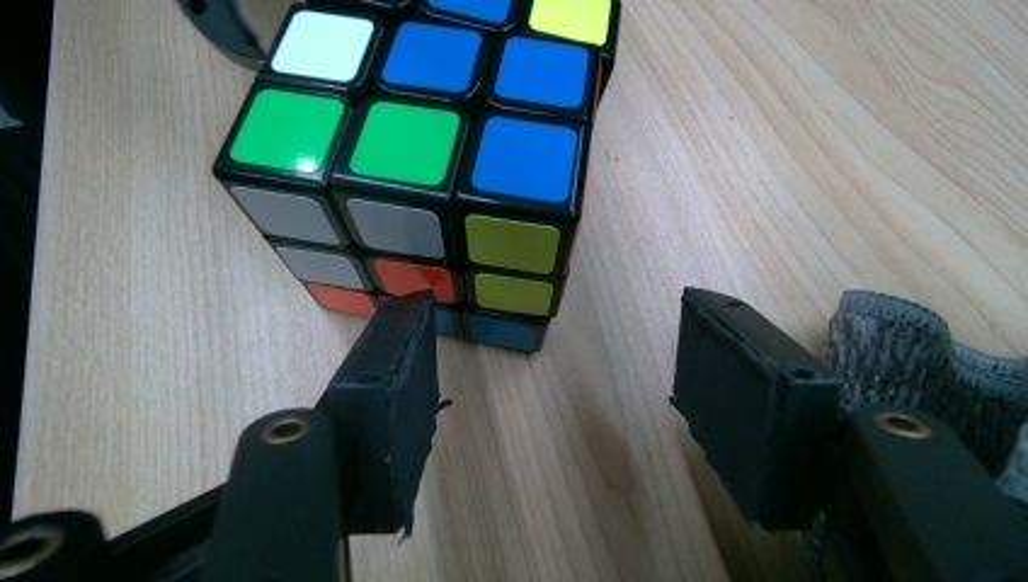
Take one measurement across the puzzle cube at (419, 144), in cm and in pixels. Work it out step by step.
Actual size: about 4.7 cm
Edge pixels: (244, 107), (585, 180)
Size in pixels = sqrt((585 - 244)^2 + (180 - 107)^2) = 349 px
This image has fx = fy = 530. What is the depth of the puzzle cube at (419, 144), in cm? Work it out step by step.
Distance from the camera = focal length * actual size / size in pixels = 530 * 4.7 / 349 = 7.1 cm
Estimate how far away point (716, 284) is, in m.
0.141
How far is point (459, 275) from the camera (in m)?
0.084
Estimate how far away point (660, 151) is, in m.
0.159
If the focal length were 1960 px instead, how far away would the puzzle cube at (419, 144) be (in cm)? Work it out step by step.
Distance from the camera = focal length * actual size / size in pixels = 1960 * 4.7 / 349 = 26.4 cm
